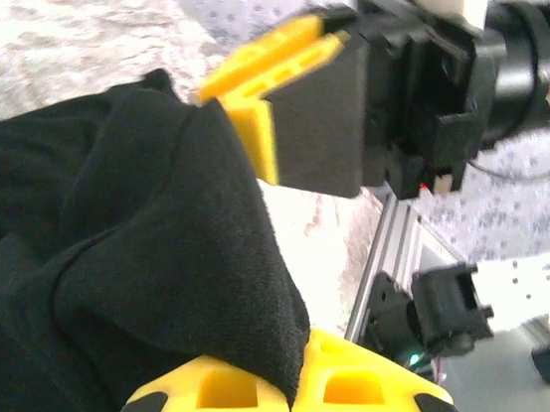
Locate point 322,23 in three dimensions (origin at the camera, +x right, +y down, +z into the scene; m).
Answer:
(0.020, -0.078, 0.165)

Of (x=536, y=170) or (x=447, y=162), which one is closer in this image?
(x=447, y=162)

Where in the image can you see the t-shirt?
(141, 247)

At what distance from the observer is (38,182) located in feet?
1.07

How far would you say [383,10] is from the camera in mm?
149

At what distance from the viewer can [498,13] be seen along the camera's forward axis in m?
0.15

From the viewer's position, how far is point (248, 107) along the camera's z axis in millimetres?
132

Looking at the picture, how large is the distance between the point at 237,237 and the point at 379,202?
2.054 ft

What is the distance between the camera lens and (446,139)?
0.438 feet

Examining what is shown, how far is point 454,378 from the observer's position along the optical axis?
21.70 inches

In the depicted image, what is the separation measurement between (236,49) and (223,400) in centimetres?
70.3

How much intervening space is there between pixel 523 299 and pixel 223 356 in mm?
388

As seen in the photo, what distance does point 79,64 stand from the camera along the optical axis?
437 millimetres

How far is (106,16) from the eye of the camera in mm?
504

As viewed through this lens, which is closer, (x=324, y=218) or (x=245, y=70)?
(x=245, y=70)

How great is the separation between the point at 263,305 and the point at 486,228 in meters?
0.74

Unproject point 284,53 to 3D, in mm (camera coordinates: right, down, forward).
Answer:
(4, -66, 167)

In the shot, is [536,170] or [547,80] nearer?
[547,80]
